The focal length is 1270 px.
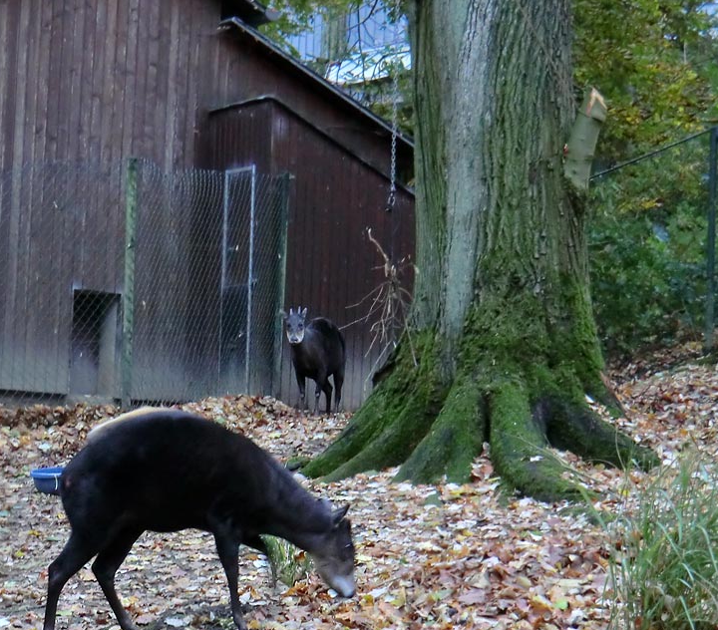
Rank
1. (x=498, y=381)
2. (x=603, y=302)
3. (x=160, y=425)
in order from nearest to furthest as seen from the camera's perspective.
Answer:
(x=160, y=425)
(x=498, y=381)
(x=603, y=302)

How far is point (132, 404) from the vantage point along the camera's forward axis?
14.9 meters

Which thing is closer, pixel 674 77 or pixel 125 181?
pixel 125 181

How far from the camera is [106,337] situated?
1564cm

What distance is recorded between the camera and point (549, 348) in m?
8.85

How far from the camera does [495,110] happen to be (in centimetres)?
900

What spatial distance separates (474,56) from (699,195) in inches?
360

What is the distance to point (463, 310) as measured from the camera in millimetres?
8932

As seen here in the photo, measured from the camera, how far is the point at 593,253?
16.7 metres

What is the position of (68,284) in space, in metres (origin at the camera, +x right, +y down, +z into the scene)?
(-3.53, -0.37, 15.32)

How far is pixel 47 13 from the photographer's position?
1585 centimetres

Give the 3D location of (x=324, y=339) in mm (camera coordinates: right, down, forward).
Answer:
(-450, 319, 16542)

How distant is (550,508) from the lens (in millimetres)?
7557

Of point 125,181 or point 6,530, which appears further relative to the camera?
point 125,181

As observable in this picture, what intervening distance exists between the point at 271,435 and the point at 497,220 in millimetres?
4750

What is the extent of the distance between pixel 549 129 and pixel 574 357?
64.6 inches

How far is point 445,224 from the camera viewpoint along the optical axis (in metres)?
9.16

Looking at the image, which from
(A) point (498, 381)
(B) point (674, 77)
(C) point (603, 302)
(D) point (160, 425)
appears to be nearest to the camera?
(D) point (160, 425)

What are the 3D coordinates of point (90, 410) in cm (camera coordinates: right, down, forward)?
(-305, 108, 1432)

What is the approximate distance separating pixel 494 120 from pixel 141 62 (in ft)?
29.2

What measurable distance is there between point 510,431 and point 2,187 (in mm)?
8881

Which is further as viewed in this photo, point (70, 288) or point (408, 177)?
point (408, 177)

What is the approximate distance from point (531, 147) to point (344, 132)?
1034cm
